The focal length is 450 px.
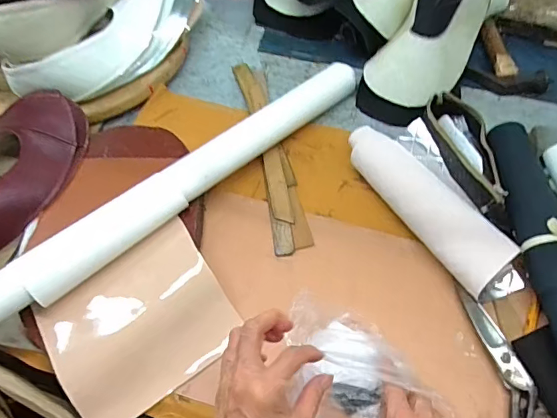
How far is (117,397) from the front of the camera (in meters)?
0.44

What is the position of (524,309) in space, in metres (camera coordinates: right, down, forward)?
(0.251, 0.102, 0.464)

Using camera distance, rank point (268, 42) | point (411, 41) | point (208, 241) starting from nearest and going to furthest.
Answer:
1. point (208, 241)
2. point (411, 41)
3. point (268, 42)

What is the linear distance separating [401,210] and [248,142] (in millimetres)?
204

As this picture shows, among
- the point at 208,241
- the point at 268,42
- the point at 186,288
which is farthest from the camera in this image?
the point at 268,42

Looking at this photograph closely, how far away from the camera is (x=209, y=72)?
70.8 centimetres

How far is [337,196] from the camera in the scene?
563 mm

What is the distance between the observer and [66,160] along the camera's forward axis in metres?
0.58

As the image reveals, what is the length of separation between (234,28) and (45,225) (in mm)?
446

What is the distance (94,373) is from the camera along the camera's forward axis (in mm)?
437

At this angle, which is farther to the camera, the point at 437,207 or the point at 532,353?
the point at 437,207

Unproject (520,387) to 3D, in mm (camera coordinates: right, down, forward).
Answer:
(221, 162, 414)

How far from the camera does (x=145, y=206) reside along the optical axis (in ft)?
1.62

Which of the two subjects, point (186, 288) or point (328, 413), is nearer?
point (328, 413)

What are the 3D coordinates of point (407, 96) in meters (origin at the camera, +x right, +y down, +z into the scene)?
(0.171, -0.149, 0.602)

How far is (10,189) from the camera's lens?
1.724ft

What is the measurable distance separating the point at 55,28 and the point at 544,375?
2.345ft

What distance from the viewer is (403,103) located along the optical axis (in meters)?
0.60

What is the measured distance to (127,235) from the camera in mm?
487

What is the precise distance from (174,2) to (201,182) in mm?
347

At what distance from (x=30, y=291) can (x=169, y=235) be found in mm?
143

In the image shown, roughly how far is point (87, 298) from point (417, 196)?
37.3 centimetres

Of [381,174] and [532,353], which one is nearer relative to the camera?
[532,353]
